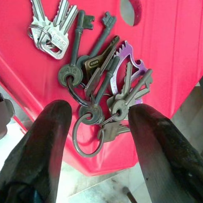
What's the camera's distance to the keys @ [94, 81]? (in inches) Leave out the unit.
5.2

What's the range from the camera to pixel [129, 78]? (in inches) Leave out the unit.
6.2

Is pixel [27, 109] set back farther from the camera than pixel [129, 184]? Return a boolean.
false

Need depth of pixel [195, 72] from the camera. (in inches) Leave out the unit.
9.1

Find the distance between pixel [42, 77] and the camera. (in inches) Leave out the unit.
4.8

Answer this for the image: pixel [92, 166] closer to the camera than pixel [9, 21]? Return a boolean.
false

